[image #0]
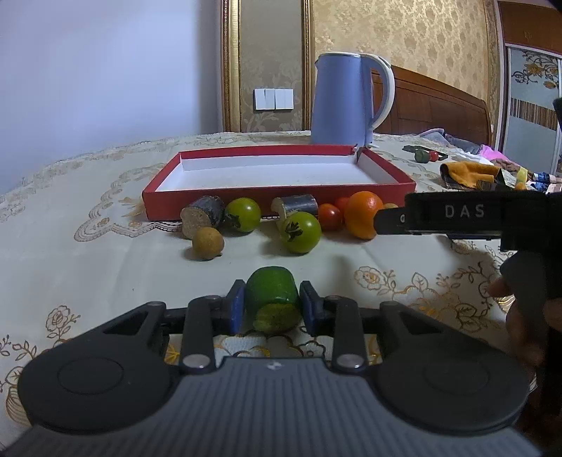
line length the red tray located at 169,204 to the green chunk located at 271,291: 175 millimeters
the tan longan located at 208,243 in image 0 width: 26 millimeters
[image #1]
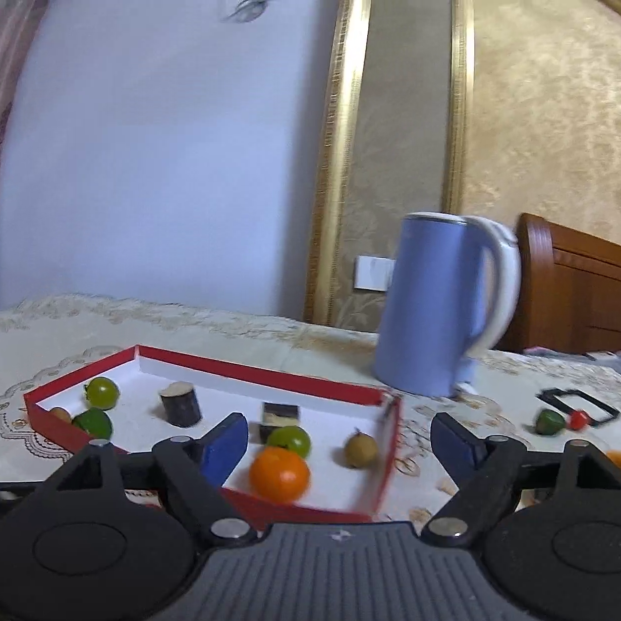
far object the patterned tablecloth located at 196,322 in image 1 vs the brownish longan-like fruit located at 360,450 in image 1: the patterned tablecloth
